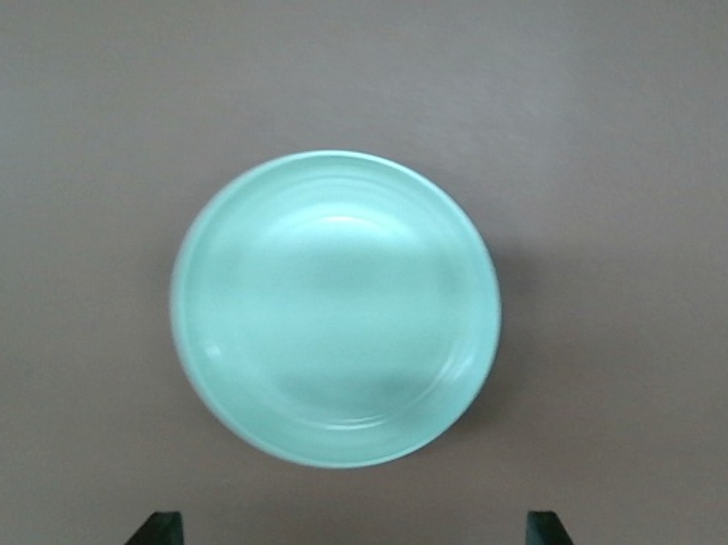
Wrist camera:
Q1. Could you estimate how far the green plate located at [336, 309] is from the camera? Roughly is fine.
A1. ~15 in

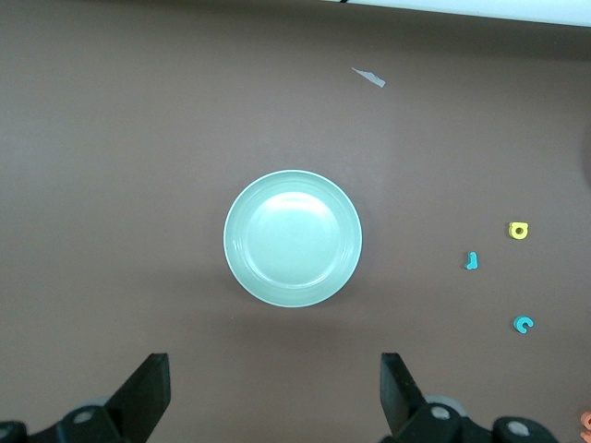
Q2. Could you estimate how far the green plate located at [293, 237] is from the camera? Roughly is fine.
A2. ~21 in

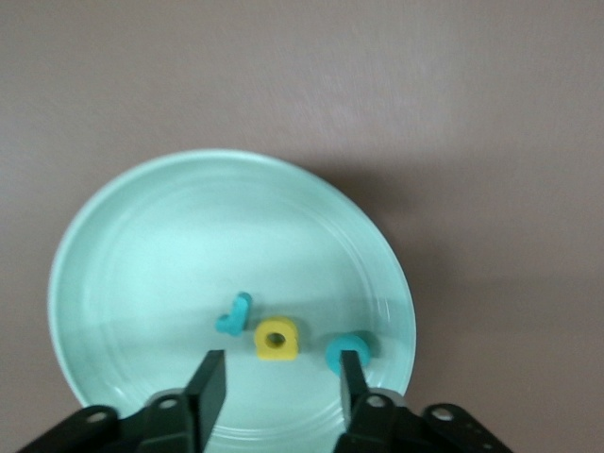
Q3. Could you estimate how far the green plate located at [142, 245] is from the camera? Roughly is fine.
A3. ~8 in

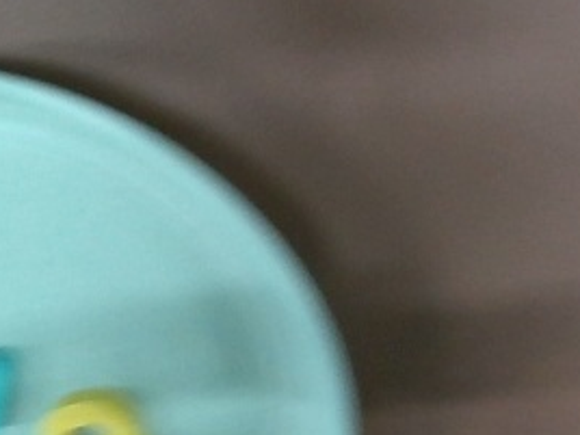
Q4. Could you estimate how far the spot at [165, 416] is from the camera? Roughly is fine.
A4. ~9 in

